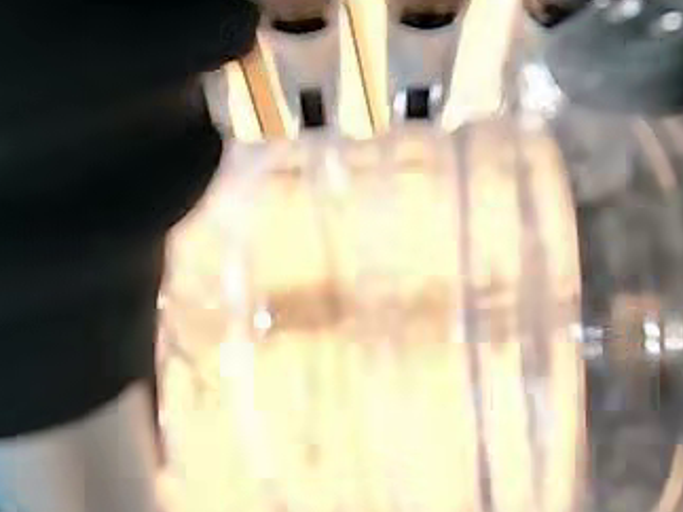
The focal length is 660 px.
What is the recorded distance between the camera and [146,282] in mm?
70

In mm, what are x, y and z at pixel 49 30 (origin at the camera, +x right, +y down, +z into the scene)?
(-22, -17, 52)

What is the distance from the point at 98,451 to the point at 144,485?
0.039 feet

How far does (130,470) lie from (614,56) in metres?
0.100

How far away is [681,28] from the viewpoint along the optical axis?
114mm

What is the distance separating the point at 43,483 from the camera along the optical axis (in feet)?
0.242

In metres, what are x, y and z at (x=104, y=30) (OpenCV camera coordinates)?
(-0.019, -0.018, 0.055)

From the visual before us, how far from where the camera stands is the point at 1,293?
6.1 cm

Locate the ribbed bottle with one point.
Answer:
(525, 333)

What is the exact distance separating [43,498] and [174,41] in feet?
0.174

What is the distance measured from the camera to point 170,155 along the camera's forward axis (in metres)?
0.066

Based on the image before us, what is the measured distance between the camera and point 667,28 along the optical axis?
11.4cm

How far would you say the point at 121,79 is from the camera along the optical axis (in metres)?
0.058

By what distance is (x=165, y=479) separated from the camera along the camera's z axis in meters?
0.117

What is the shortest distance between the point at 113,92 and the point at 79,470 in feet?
0.143
